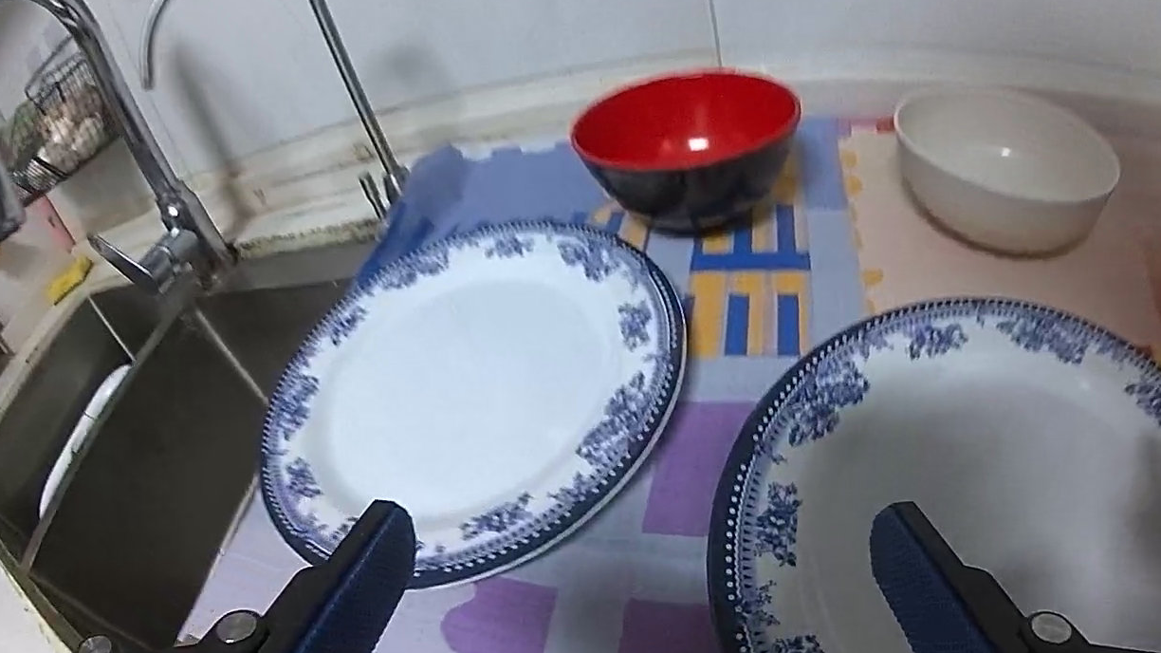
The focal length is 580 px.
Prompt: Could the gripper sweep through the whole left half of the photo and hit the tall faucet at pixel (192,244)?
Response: yes

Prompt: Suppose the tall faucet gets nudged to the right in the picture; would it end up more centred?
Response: yes

